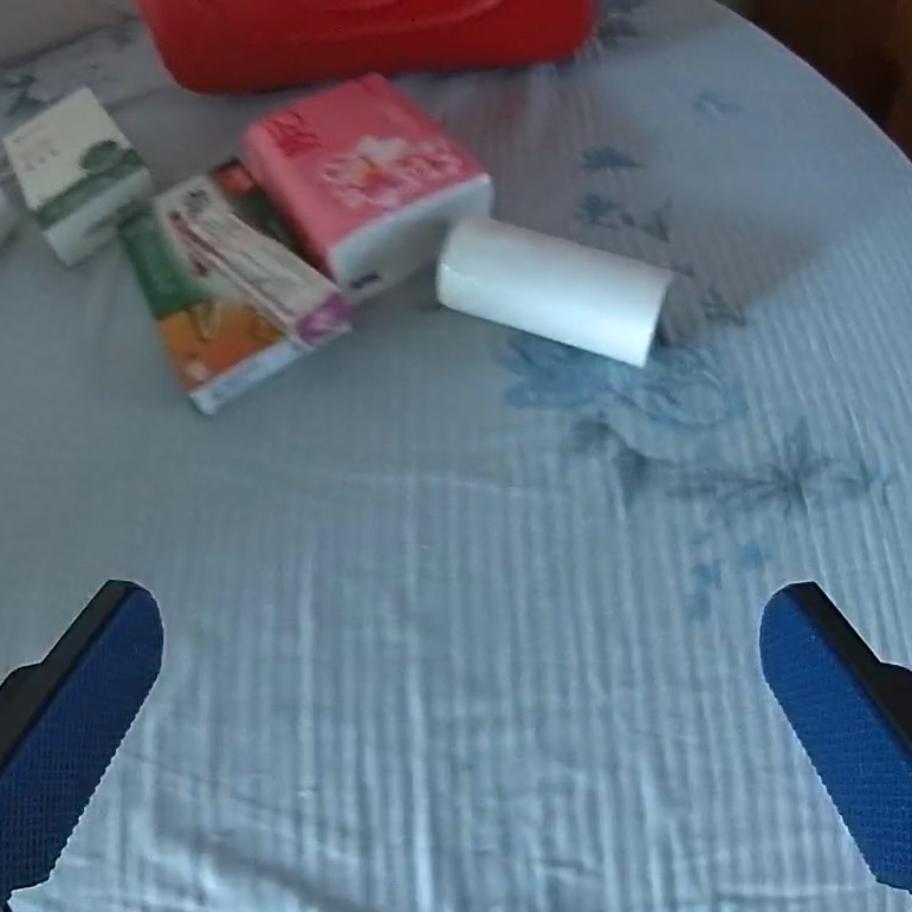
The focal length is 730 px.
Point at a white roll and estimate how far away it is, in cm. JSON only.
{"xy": [538, 285], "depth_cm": 31.2}
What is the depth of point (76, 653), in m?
0.09
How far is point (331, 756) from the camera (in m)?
0.25
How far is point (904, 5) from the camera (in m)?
0.49
